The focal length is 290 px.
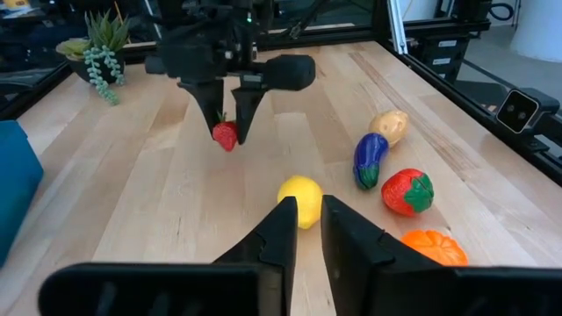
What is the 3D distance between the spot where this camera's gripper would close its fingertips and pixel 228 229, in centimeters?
18.0

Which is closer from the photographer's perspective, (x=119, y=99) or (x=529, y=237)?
(x=529, y=237)

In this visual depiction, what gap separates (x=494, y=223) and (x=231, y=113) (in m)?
0.360

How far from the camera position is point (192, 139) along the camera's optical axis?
15.64 inches

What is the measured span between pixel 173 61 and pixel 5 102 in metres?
0.453

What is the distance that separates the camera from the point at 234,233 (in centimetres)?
26.8

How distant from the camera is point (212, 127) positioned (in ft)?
1.097

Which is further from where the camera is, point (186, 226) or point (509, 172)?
point (509, 172)

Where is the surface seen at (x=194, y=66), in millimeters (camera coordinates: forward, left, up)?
(251, 79, 84)

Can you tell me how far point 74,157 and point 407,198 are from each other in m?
0.413

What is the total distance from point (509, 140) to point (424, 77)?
213 millimetres

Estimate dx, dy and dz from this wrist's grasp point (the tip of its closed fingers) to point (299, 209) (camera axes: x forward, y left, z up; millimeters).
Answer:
(138, -3, -23)

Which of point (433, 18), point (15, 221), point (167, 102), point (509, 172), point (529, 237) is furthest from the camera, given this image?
point (433, 18)

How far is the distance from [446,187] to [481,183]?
0.039 meters

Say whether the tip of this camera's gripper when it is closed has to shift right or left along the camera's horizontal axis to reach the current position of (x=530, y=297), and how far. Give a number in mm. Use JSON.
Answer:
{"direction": "right", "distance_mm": 21}

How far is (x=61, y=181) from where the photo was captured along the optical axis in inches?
13.38

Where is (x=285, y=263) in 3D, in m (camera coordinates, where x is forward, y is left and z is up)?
(0.063, 0.000, -0.023)

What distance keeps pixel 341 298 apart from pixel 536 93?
1.312 feet

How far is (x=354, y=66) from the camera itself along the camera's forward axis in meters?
0.571

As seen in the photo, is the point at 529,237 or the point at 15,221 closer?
the point at 529,237

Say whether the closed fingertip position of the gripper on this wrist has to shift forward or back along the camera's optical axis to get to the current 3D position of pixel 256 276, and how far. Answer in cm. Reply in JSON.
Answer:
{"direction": "back", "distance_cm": 7.4}

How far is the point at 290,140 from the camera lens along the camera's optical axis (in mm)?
383

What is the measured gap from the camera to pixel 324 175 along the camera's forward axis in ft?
1.061

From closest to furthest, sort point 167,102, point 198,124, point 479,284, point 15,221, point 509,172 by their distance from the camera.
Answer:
point 479,284 < point 15,221 < point 509,172 < point 198,124 < point 167,102

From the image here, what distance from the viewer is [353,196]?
11.68 inches

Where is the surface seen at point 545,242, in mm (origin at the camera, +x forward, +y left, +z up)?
(242, -225, -70)

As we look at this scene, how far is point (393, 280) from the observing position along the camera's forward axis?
50 mm
